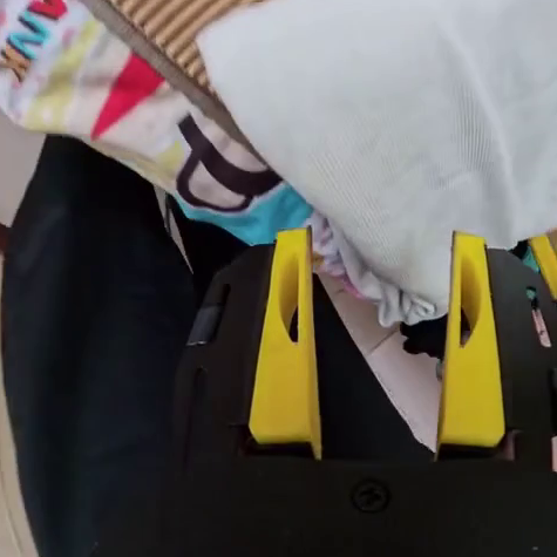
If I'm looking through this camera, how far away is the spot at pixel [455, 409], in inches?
2.5 in

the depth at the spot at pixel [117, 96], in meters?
0.162 m

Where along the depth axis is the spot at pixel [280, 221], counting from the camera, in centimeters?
27.8 cm

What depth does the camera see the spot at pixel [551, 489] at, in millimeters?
38 mm

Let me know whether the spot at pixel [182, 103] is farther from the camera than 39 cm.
no

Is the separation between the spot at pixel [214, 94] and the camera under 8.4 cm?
no

